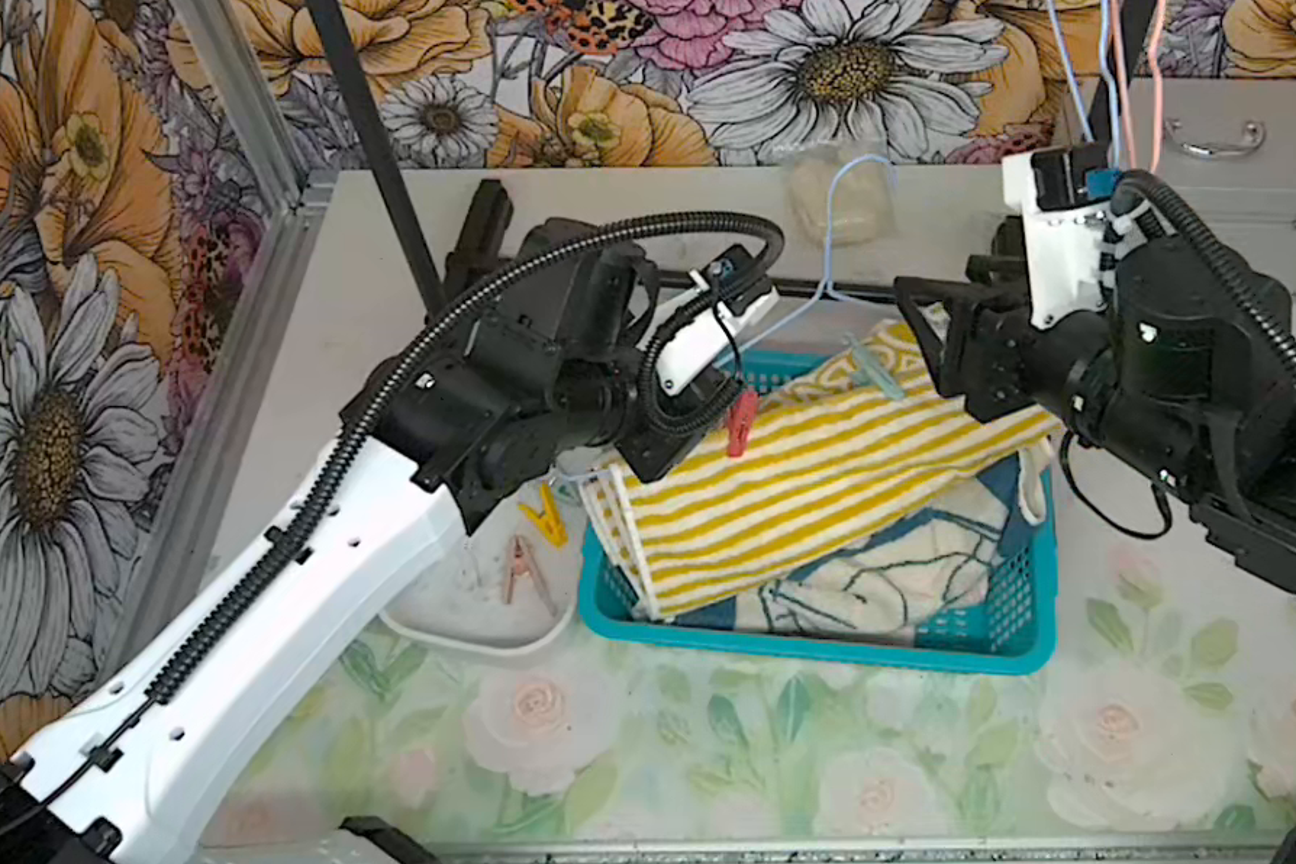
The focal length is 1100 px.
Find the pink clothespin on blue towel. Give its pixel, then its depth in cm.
(521, 557), 93.3 cm
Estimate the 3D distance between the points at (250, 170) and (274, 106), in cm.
7.5
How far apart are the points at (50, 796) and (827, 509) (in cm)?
51.4
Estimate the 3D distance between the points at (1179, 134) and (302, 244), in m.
0.916
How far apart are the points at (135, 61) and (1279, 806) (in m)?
1.130
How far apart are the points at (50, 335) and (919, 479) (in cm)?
68.9
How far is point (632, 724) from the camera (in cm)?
85.8
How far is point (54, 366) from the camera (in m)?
0.871
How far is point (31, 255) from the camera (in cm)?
84.5
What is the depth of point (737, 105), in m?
1.202
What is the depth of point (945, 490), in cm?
85.5
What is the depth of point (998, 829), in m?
0.813
